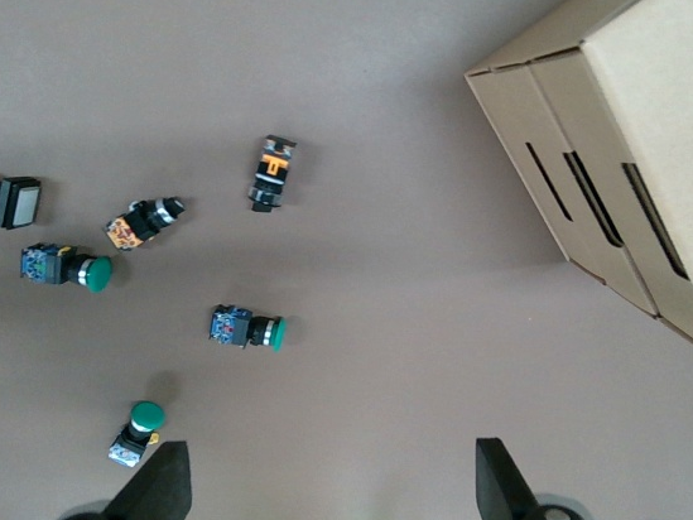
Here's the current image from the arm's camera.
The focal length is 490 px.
distance camera point (509,92)
A. 109cm B. 66cm C. 181cm D. 39cm
D
At what distance from the camera does point (505,378) appear?
A. 60cm B. 114cm C. 220cm D. 31cm
A
Taking point (549,205) as the closer one, how much farther is point (403,436)?
A. 13cm B. 26cm
A
Is distance camera to point (393,126) smaller than 110cm?
A. Yes B. No
A
Tell me: point (187,468) or point (432,462), which is nearer the camera?
A. point (432,462) B. point (187,468)
B
how far away is point (393,126) from point (509,92)
A. 14cm B. 7cm
A
Roughly how far is point (432,462) from point (187,468) in the actual scene?
A. 54cm B. 26cm
A
